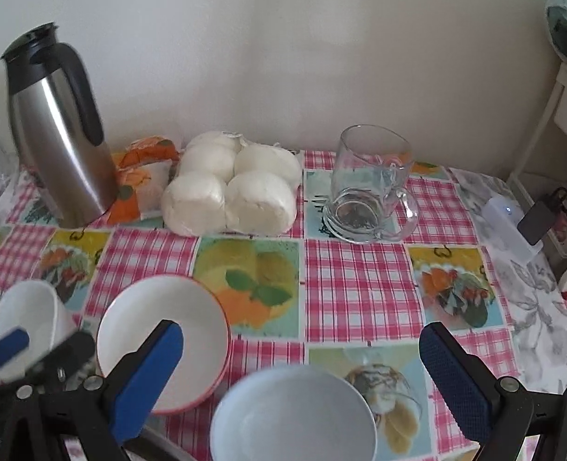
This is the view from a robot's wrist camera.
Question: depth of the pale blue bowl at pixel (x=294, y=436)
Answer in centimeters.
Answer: Approximately 17.6 centimeters.

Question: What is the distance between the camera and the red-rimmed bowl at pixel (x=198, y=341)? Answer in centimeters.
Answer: 20.9 centimeters or so.

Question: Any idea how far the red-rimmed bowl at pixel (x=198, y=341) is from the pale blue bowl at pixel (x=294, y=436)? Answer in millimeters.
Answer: ~106 millimeters

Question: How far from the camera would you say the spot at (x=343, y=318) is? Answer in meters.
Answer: I'd say 0.265 meters.

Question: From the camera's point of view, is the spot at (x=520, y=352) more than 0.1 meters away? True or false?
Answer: True.

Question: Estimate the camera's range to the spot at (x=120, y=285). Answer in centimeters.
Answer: It's roughly 28.0 centimeters from the lens.

